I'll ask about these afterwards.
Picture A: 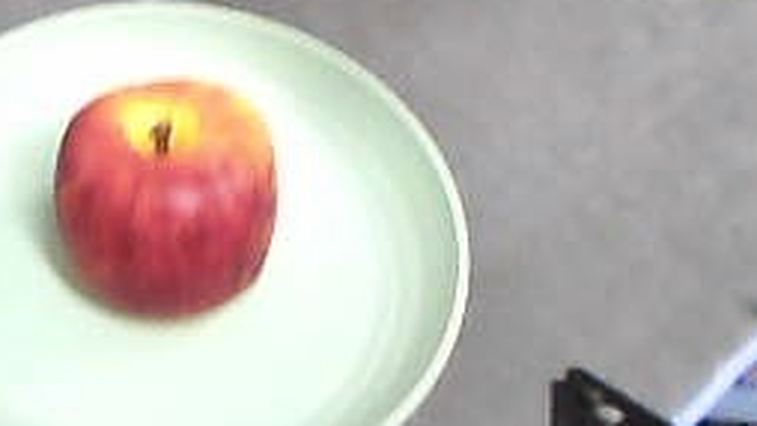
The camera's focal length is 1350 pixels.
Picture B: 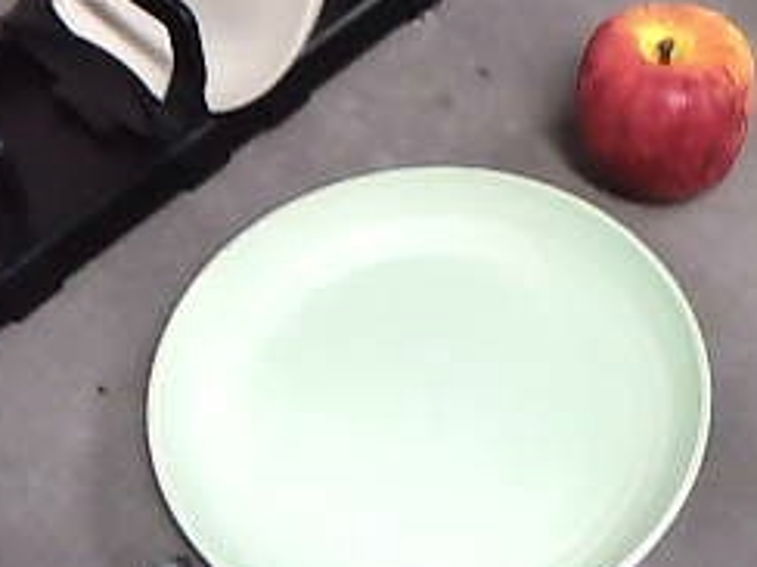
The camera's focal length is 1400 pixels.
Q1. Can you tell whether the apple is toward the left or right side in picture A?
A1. left

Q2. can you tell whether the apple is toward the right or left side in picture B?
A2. right

